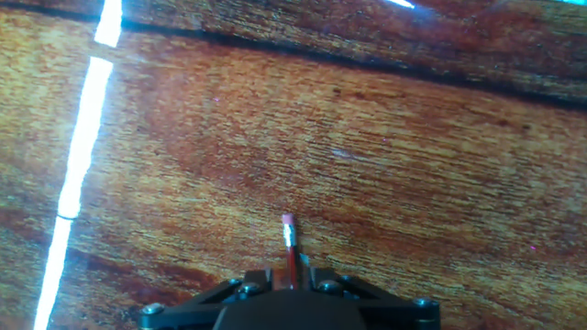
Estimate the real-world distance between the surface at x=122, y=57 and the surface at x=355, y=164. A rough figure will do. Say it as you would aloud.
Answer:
One hundred sixty-six millimetres.
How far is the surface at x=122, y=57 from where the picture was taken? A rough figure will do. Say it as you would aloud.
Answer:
Two hundred seventy-one millimetres.
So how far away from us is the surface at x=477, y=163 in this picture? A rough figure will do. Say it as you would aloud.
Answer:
Two hundred sixty-one millimetres.
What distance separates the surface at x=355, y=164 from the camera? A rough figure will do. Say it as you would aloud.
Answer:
Two hundred sixty-six millimetres.
